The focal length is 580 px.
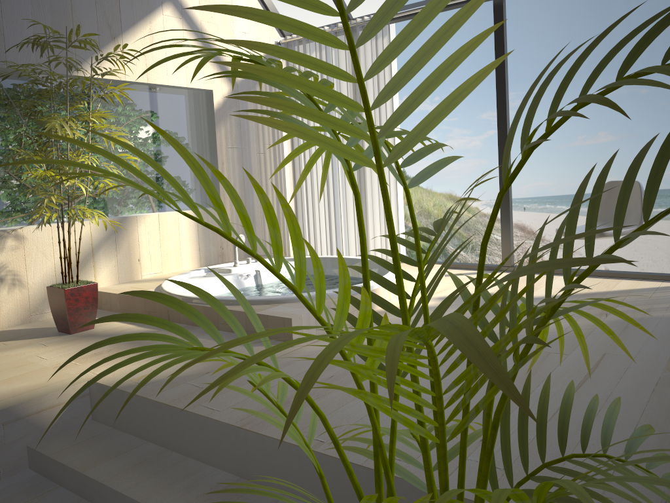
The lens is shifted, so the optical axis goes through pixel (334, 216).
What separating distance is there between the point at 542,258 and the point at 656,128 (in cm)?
381

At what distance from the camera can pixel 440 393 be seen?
1.58ft

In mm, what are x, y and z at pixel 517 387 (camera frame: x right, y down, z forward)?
(669, 624, 2118)

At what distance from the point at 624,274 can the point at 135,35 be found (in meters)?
3.81

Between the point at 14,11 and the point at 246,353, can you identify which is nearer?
the point at 246,353

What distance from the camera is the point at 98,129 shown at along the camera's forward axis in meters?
3.31

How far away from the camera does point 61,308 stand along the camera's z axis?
323 centimetres

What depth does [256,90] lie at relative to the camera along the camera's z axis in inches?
204

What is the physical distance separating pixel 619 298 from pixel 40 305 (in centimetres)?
352

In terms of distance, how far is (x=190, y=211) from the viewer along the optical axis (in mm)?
4601

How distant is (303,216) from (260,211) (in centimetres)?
43

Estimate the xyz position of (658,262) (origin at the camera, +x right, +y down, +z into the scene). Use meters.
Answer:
(7.22, 1.03, 12.93)

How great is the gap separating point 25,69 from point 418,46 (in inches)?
466

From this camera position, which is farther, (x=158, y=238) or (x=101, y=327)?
(x=158, y=238)

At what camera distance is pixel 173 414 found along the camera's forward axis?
6.94ft

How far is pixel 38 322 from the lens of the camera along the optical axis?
3.58m

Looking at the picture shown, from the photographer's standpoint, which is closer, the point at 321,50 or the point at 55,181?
the point at 55,181

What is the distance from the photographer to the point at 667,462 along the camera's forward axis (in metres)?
0.65

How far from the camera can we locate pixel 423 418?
0.53 meters

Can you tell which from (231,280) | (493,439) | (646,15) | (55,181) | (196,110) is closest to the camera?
(493,439)

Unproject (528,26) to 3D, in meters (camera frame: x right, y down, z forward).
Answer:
(4.56, -4.47, 13.62)

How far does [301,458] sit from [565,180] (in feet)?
43.4

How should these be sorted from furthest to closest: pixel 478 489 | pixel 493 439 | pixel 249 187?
pixel 249 187 > pixel 493 439 > pixel 478 489
